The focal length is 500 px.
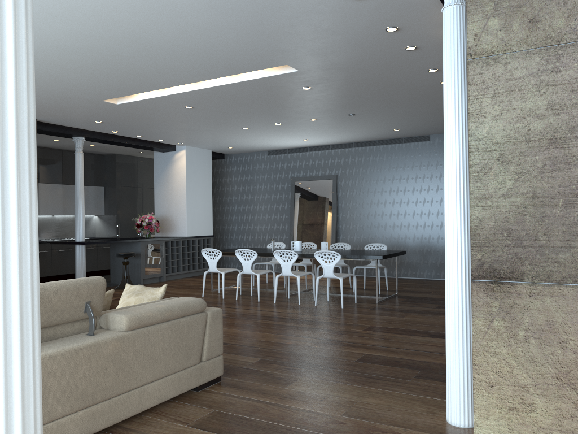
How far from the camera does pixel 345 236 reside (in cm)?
1135

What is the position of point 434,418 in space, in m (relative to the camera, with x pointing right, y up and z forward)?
(0.94, -1.29, 3.22)

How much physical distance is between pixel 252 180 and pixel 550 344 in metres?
10.8

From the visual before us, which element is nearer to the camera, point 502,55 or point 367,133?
point 502,55

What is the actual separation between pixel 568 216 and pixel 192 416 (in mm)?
2546

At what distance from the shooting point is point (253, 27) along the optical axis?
4450mm

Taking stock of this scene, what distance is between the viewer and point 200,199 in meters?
11.7

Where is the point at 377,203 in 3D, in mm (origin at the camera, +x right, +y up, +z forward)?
(1947, 303, 10965)

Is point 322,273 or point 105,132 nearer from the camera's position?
point 105,132

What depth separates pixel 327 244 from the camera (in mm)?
8393

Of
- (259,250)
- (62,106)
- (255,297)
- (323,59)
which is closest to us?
(323,59)

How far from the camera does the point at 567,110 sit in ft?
6.84

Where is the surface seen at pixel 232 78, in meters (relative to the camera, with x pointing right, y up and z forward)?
(-0.70, 1.72, 6.23)

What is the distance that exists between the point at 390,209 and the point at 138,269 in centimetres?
545

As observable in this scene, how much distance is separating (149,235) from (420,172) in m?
5.93

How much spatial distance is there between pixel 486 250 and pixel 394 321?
4150 millimetres

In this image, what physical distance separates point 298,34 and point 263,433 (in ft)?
11.1

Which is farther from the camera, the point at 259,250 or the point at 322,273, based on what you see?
the point at 322,273

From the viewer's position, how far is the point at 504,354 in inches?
87.1

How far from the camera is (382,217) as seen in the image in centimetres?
1092

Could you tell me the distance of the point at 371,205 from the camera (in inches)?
435

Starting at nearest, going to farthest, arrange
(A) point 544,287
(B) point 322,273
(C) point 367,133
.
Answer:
1. (A) point 544,287
2. (C) point 367,133
3. (B) point 322,273

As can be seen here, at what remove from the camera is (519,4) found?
7.14 ft
